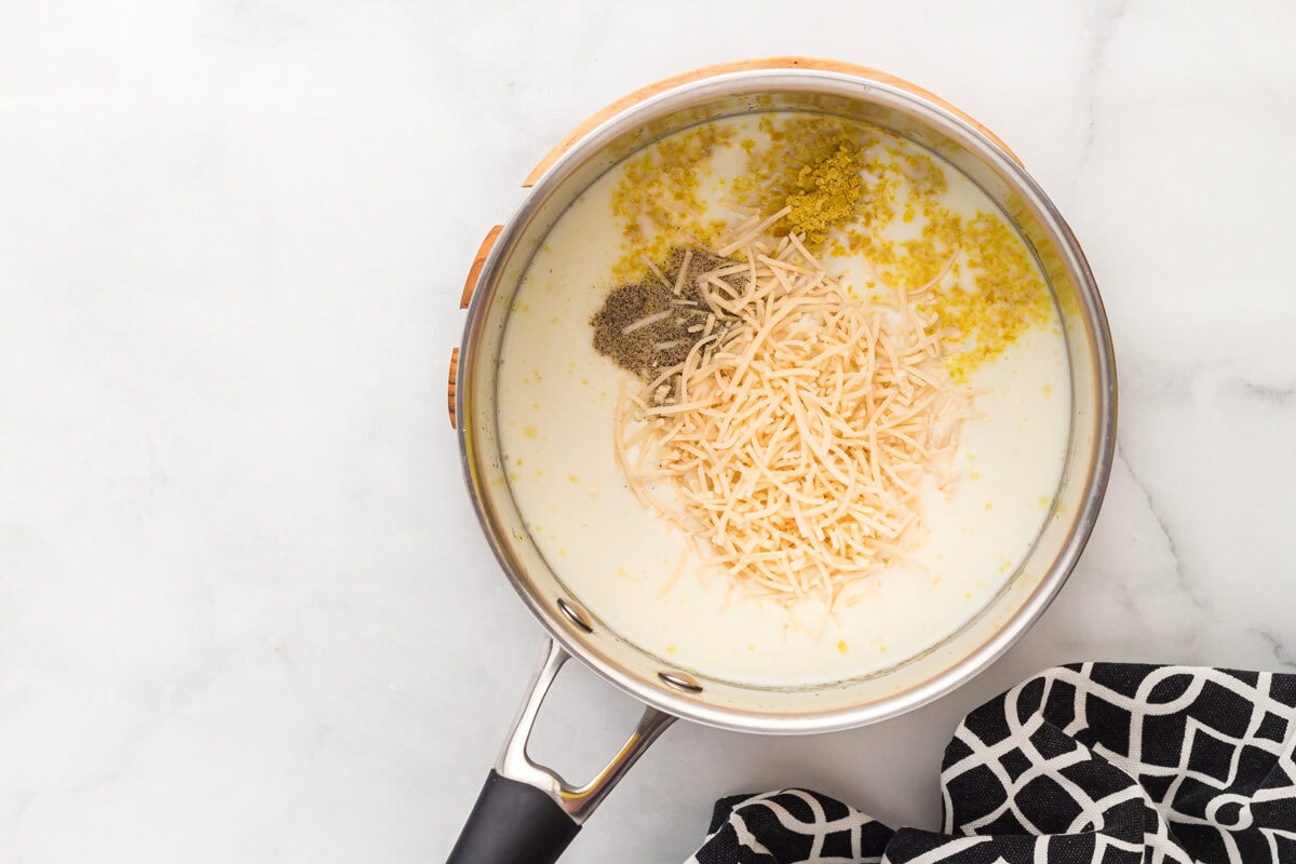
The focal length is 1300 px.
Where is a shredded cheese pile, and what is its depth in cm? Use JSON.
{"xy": [795, 427], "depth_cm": 39.8}
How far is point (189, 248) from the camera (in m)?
0.43
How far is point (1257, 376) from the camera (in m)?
0.42
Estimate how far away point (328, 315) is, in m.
0.43
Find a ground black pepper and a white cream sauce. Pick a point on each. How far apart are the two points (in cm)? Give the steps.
Ground black pepper: at (653, 302), depth ~ 40.2 cm
White cream sauce: at (649, 548), depth ~ 40.6 cm
Difference across the image ~ 7.6 cm
Depth difference = 40.6 - 40.2 = 0.4 cm
Total distance = sqrt(difference across the image**2 + depth difference**2) = sqrt(7.6**2 + 0.4**2) = 7.6 cm
